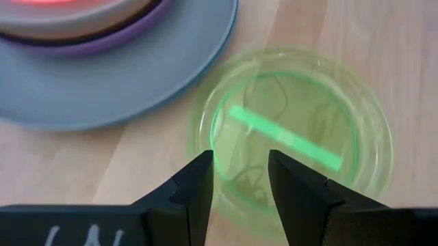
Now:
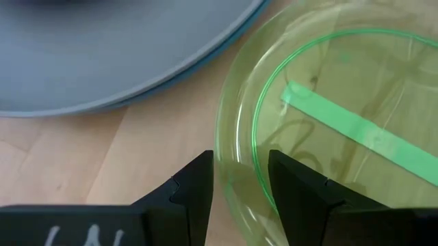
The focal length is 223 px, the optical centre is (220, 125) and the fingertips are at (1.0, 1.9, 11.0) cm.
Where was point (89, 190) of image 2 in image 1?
[95, 190]
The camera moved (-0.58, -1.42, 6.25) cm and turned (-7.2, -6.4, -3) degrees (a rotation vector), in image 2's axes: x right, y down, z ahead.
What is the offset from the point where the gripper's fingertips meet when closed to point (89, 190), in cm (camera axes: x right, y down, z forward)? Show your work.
Match in image 1: (95, 190)
Lens distortion: small
Without the rotation = (95, 190) rotated by (7.2, 6.4, 3) degrees = (126, 152)
Shift in y = 152 - 190 = -38 px
Pixels from centre = 152 - 125 = 27 px
Depth = (focal length * move down - pixels from centre * move ahead) / shift = (223 * (-1.42) - 27 * 6.25) / (-38) = (-316.66 - 168.75) / (-38) = -485.41 / (-38) = 12.8 cm
Right of the camera ~ -7.7 cm
Down from the camera ~ 3.8 cm
Offset = (right, down, depth) - fingertips = (-7.7, 3.8, 12.8) - (1.0, 1.9, 11.0) = (-8.7, 1.9, 1.8) cm
Would closing now pinch that exact spot? no
